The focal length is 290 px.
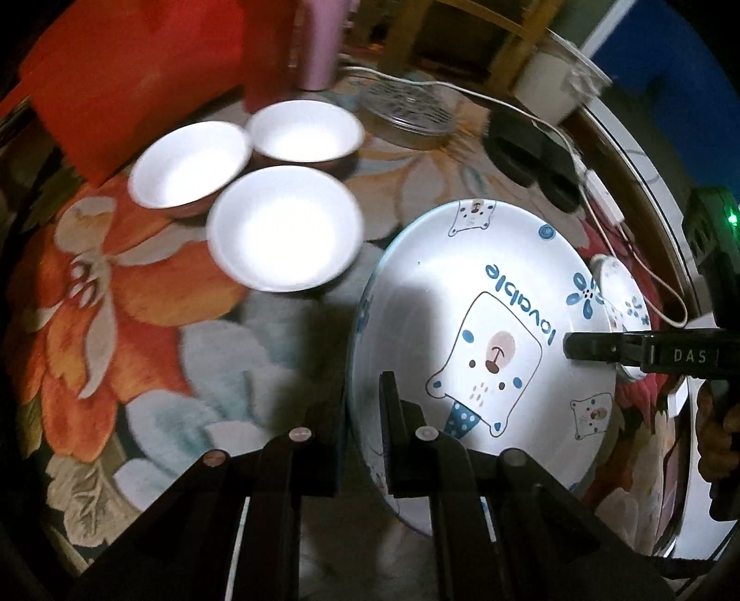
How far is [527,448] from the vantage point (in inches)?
5.48

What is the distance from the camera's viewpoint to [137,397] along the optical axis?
162 millimetres

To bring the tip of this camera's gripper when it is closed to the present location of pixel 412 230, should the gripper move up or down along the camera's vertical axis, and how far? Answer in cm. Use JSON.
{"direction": "up", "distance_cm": 7.1}

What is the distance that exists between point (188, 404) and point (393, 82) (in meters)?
0.469

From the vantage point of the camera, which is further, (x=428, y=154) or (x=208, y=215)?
(x=428, y=154)

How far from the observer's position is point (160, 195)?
20.1cm

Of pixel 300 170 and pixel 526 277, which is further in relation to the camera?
pixel 300 170

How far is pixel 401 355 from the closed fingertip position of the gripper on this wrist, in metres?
0.021

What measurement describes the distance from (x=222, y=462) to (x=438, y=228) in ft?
0.445

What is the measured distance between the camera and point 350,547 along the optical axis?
0.544 feet

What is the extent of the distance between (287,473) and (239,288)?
0.604ft

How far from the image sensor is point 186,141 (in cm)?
20.1

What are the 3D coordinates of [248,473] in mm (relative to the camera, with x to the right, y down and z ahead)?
(-34, 46, 65)

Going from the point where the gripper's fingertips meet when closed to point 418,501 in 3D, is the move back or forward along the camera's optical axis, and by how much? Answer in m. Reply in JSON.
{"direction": "back", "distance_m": 0.030}

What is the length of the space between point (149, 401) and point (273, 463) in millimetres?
181

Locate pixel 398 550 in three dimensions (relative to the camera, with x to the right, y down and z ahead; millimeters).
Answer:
(24, 200, 172)

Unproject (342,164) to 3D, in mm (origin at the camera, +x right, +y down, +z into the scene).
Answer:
(-29, -158, 284)

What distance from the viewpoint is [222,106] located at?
0.919ft

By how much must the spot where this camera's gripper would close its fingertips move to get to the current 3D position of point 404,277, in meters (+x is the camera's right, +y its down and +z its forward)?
(0.018, -0.050, 0.009)

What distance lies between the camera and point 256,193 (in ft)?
0.667

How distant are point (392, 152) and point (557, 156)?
30.7 cm

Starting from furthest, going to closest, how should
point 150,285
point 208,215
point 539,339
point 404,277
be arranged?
point 208,215
point 150,285
point 539,339
point 404,277

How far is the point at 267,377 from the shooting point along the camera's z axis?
198 millimetres

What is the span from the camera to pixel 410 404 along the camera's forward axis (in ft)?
0.316

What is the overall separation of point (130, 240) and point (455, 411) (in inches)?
12.07

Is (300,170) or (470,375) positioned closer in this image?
(470,375)

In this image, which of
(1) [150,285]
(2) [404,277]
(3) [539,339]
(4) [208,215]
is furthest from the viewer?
(4) [208,215]
